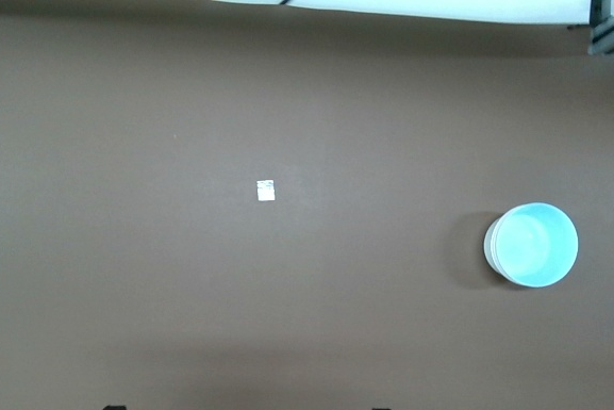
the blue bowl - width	12.6 centimetres
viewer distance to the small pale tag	62.7 centimetres
